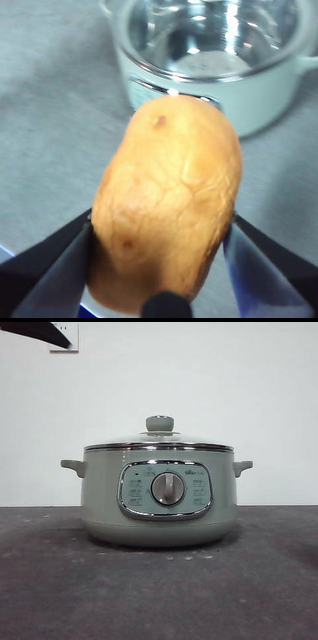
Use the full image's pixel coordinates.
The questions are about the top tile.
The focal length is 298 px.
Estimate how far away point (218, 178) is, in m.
0.100
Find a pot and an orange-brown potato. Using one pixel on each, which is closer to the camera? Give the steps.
Pot: at (257, 93), depth ≈ 32.4 cm
Orange-brown potato: at (167, 199), depth ≈ 9.5 cm
Comparison: 9.5 < 32.4
Closer: orange-brown potato
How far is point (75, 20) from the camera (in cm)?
58.3
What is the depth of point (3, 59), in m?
0.551
